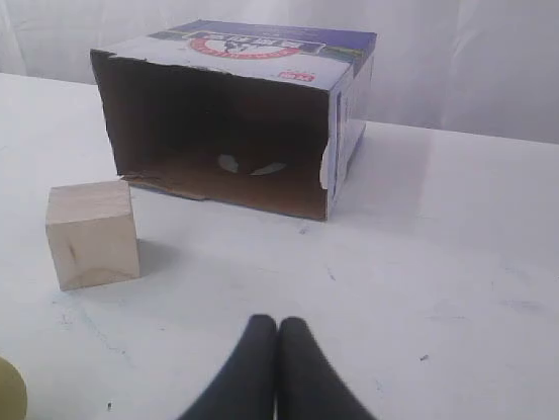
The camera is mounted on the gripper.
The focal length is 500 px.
The cube at (x=89, y=222) is located 28.8 centimetres from the end effector's fingertips.
